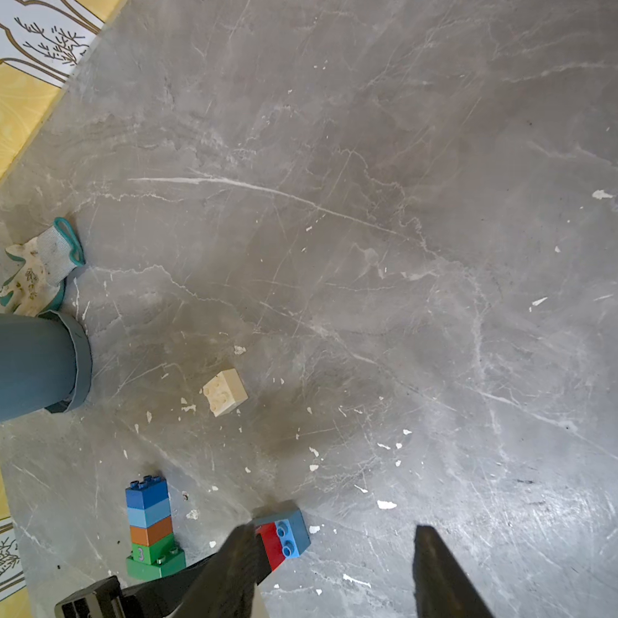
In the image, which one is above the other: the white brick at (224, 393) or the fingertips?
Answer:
the white brick at (224, 393)
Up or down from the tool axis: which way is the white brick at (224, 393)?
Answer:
down
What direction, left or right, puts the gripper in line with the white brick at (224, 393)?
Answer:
left
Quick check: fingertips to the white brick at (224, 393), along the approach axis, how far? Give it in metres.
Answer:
approximately 0.237 m
